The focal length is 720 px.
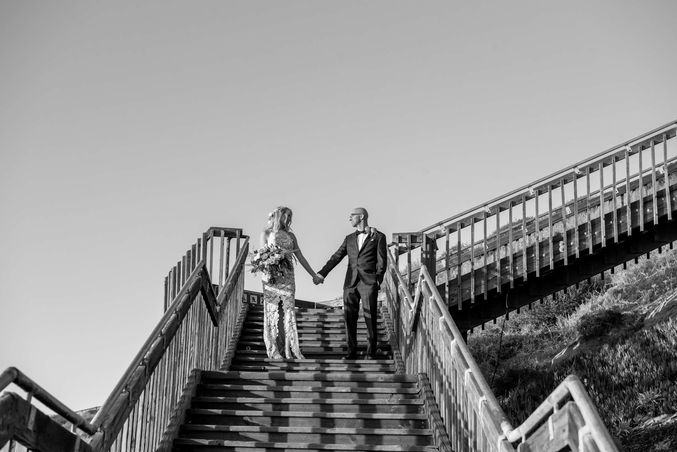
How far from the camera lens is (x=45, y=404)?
3.88 metres

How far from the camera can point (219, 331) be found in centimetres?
861

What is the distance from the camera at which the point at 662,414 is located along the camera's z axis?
32.9ft

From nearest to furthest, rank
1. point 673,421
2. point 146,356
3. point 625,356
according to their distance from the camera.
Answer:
point 146,356, point 673,421, point 625,356

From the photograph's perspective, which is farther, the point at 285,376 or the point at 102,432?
the point at 285,376

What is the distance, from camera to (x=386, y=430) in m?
6.17

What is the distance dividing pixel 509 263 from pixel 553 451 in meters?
7.96

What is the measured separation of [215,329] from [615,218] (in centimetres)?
665

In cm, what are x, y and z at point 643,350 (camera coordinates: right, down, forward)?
(520, 212, 1234)

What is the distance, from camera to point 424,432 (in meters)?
6.21

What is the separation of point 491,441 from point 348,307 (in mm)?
4678

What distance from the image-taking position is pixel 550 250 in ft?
36.8

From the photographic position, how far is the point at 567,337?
1705cm

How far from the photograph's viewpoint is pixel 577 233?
1141 centimetres

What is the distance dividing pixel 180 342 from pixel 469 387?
282 cm

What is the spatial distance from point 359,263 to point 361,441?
335 cm

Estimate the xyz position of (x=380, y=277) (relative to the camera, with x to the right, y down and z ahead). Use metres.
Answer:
(0.52, 0.64, 9.05)

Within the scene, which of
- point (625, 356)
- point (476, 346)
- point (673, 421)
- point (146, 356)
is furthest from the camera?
point (476, 346)

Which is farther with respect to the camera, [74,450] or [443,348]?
[443,348]

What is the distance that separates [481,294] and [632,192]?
607 centimetres

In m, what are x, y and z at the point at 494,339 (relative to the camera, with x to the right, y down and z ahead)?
(4.04, 2.94, 18.78)

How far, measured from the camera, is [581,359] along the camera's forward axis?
1342cm

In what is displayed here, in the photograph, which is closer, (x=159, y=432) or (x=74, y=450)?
(x=74, y=450)
